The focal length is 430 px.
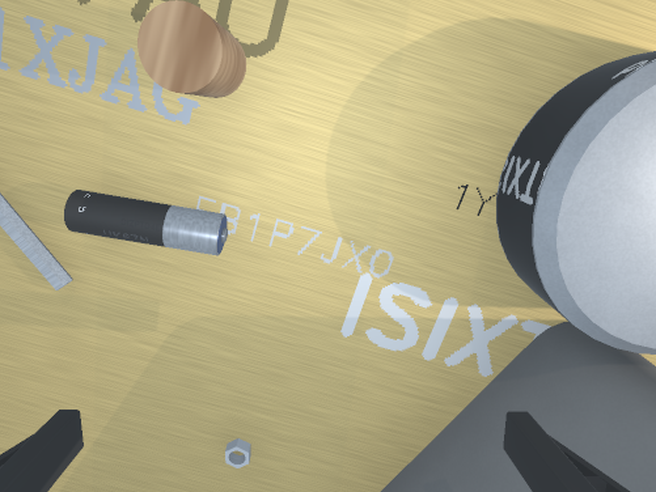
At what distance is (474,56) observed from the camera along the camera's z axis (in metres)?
0.135

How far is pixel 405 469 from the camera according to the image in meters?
0.181

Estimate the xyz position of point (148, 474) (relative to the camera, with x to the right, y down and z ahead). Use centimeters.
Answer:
(-7.8, 9.8, 18.2)

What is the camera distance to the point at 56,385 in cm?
16.9

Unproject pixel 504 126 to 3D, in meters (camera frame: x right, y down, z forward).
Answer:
(0.057, -0.039, 0.141)

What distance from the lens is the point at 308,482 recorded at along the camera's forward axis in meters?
0.184

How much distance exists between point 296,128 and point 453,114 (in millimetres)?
51

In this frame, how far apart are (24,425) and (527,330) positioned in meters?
0.206

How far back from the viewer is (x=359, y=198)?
14.8 cm

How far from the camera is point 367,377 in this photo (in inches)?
6.64

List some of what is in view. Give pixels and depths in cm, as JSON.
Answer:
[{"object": "cylinder", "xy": [190, 51], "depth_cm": 10.2}, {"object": "can", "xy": [627, 202], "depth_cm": 11.3}, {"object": "battery", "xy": [145, 221], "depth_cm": 13.5}, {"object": "nut", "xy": [236, 458], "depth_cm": 17.7}]

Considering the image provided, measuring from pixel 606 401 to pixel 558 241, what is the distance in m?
0.050

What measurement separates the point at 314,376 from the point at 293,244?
55 millimetres

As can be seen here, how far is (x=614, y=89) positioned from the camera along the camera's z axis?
0.109 meters

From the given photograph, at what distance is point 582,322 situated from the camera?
0.126m
